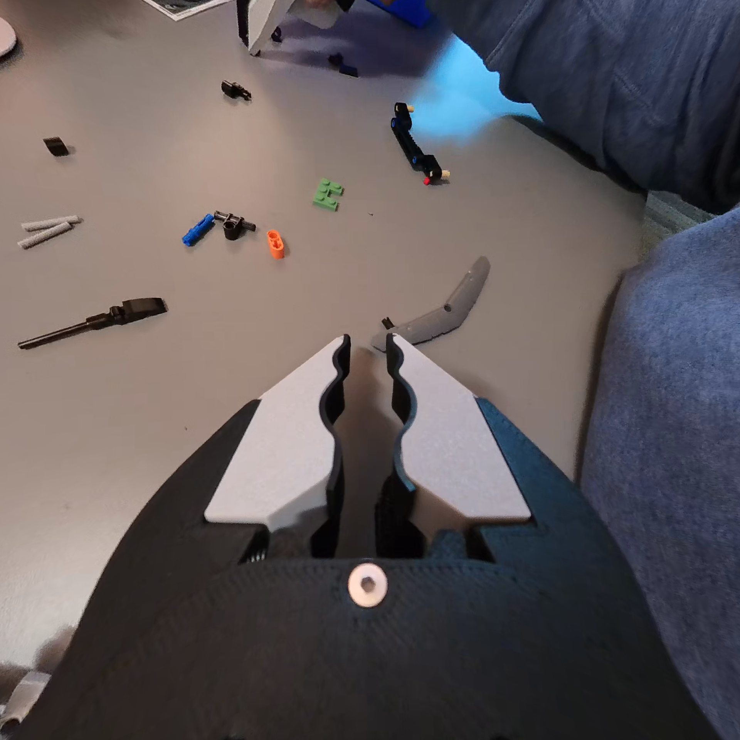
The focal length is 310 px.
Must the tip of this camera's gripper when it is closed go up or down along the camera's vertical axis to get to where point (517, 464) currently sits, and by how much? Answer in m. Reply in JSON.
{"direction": "down", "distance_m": 0.038}

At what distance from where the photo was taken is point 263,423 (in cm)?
8.5

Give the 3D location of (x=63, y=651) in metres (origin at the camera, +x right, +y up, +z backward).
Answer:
(-0.107, -0.098, -0.109)

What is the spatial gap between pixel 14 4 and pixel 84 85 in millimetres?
93

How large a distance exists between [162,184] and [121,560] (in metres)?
0.217

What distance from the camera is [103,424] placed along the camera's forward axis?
0.137m

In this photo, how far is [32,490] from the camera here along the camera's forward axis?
12.3 centimetres

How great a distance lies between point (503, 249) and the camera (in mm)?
238

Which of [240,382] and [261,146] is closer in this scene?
[240,382]

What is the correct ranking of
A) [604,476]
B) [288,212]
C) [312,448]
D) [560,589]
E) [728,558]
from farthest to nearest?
[288,212] → [604,476] → [728,558] → [312,448] → [560,589]

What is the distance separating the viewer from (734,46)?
0.212 meters

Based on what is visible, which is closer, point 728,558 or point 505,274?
point 728,558

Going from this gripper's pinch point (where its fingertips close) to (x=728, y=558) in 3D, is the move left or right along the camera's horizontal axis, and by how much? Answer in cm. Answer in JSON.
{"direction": "right", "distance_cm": 13.4}

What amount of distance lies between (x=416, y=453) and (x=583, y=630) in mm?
41

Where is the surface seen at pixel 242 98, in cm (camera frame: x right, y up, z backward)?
(-9.6, 20.6, -23.5)

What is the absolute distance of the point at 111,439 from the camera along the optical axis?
0.135 meters

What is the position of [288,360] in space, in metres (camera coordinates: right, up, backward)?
(-0.044, 0.005, -0.167)

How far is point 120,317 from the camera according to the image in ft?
0.493

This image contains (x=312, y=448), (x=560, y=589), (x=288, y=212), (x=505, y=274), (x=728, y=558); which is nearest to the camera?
(x=560, y=589)

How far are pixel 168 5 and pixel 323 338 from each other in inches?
12.75

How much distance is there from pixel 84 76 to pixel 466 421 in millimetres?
328

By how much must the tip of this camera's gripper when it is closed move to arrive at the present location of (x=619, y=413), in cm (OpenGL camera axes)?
(13.8, -4.0, -2.0)

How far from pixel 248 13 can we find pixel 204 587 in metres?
0.378

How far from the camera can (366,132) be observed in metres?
0.253

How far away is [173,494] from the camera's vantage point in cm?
6.7

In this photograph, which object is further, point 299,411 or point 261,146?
point 261,146

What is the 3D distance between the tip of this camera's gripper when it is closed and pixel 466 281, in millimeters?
95
